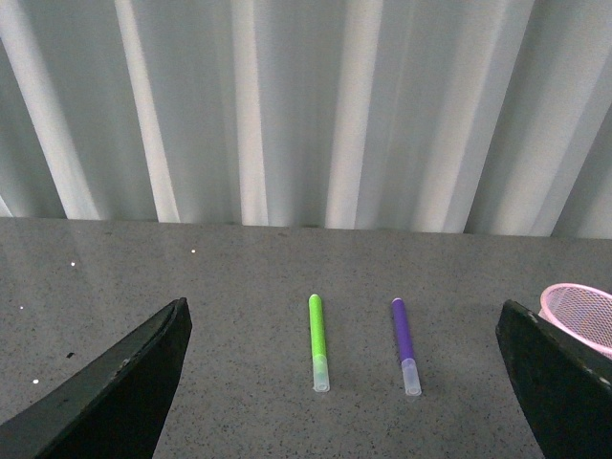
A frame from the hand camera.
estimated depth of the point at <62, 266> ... 55.0 centimeters
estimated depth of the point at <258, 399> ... 37.5 centimeters
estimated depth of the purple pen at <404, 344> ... 43.5 centimeters
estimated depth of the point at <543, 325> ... 8.6 centimeters
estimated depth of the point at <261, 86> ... 52.8 centimeters
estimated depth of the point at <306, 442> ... 33.9 centimeters
